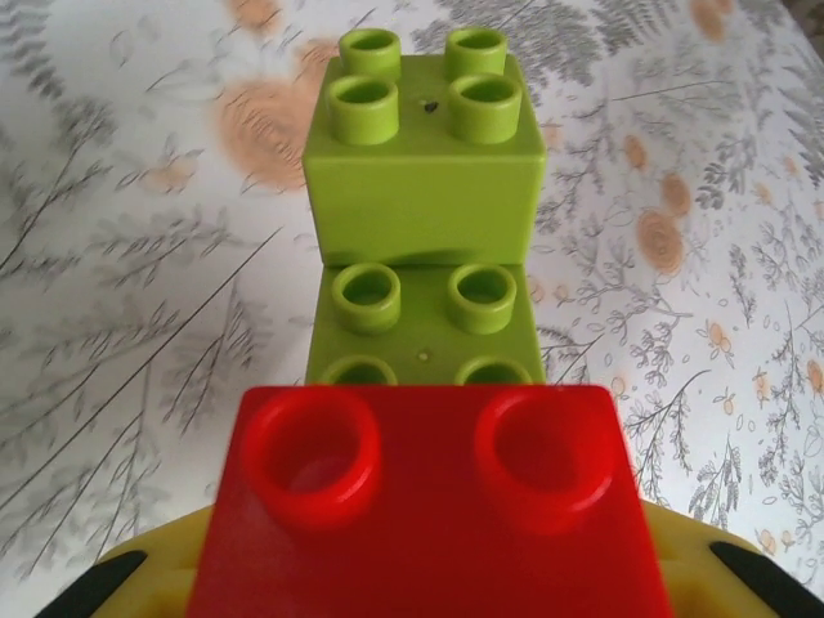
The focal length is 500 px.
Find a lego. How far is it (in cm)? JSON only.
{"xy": [407, 325], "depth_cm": 7.9}
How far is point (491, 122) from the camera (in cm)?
7.2
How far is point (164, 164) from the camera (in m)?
0.170
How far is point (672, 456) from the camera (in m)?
0.256
